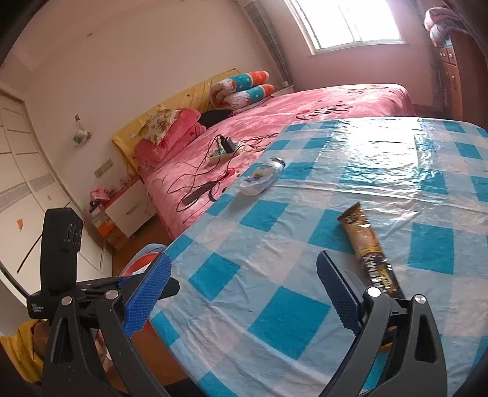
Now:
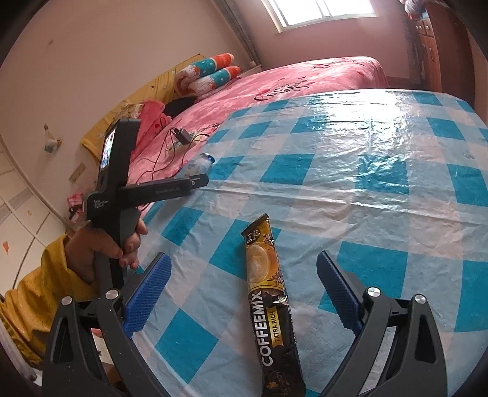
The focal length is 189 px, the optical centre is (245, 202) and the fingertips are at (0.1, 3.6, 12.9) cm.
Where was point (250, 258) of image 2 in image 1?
[354, 233]
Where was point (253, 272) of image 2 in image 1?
[361, 242]
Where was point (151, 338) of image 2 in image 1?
[240, 321]
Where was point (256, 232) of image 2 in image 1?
[353, 215]
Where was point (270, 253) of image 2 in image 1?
[370, 229]
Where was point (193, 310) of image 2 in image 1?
[297, 284]
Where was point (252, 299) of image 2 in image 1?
[364, 261]
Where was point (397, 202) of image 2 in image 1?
[441, 199]
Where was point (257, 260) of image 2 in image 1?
[362, 233]
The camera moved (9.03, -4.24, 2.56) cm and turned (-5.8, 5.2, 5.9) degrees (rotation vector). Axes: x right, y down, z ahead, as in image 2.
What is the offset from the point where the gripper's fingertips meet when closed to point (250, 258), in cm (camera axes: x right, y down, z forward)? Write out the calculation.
Same point in image 1: (354, 233)
Lens distortion: too large to triangulate
Depth by eye ≈ 14.7 cm
Right of the camera ≈ 0.4 cm
Down from the camera ≈ 4.6 cm
Offset = (right, down, depth) - fingertips = (0.4, 4.6, 14.7) - (0.1, 3.6, 12.9) = (0.3, 1.0, 1.8) cm
Is that point where the fingertips would close? maybe
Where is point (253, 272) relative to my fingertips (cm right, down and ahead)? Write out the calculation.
Same point in image 1: (361, 242)
Lens distortion: too large to triangulate
Depth by eye ≈ 13.6 cm
Right of the camera ≈ 0.6 cm
Down from the camera ≈ 5.3 cm
Offset = (right, down, depth) - fingertips = (0.6, 5.3, 13.6) - (0.1, 3.6, 12.9) = (0.5, 1.7, 0.7) cm
Is that point where the fingertips would close? maybe
